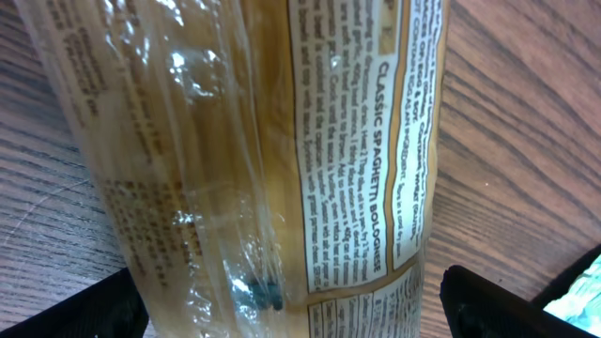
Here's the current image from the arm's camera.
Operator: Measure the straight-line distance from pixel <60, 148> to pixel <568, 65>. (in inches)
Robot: Roughly 6.1 inches.
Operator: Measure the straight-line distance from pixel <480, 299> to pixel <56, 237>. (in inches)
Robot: Roughly 4.5 inches.
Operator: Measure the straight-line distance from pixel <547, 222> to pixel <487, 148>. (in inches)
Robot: Roughly 2.1 inches.
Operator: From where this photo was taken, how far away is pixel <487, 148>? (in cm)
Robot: I'd estimate 10.6 centimetres.
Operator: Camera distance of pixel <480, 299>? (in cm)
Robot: Estimated at 7.5 centimetres.
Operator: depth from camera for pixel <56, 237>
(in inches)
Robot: About 3.4 inches.
